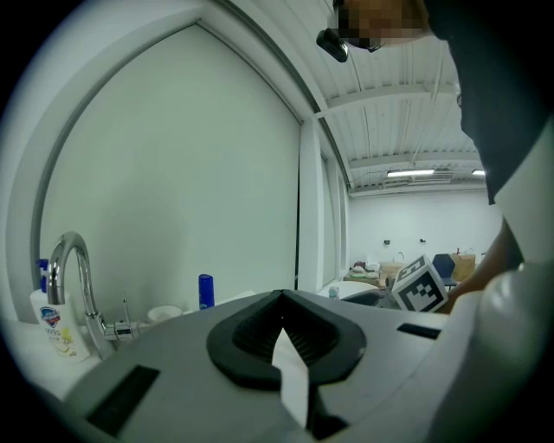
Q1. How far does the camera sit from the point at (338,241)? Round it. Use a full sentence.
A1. From the viewpoint of this photo, the point at (338,241) is 193 centimeters away.

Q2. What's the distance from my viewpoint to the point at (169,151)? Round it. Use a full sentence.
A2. The image puts the point at (169,151) at a depth of 36 centimeters.

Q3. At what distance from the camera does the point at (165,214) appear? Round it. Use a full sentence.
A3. The distance between the camera and the point at (165,214) comes out to 37 centimeters.

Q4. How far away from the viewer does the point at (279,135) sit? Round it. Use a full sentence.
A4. The image puts the point at (279,135) at a depth of 102 centimeters.

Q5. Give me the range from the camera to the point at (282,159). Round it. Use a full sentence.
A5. In this image, the depth of the point at (282,159) is roughly 106 centimeters.

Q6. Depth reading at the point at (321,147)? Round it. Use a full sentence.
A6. Relative to the camera, the point at (321,147) sits at a depth of 191 centimeters.

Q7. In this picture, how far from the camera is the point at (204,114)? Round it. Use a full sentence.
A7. The point at (204,114) has a depth from the camera of 47 centimeters.

